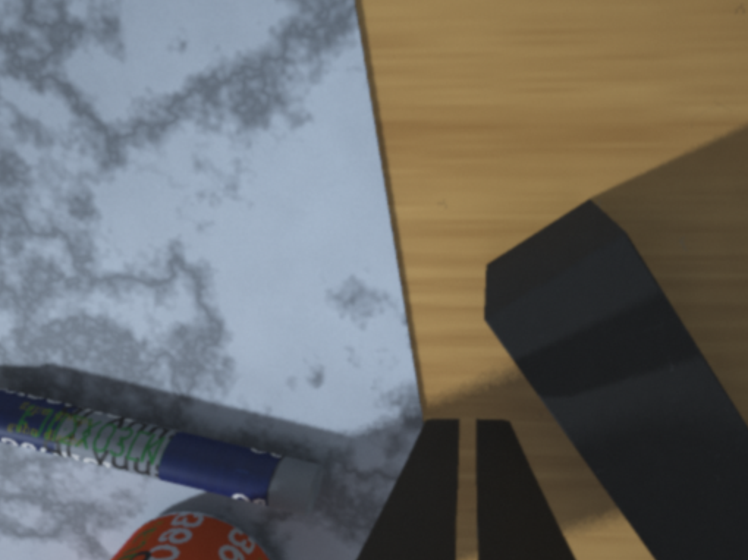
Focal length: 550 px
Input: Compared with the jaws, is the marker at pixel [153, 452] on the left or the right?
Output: Left
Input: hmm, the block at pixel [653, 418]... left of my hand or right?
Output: Right
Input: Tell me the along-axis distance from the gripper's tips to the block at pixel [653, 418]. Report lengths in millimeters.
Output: About 6 mm
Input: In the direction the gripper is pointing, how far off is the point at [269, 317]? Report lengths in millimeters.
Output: About 52 mm
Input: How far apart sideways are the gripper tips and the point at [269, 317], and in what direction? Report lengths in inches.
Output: 2.3 in left
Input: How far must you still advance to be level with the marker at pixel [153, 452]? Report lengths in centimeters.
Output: About 3.9 cm
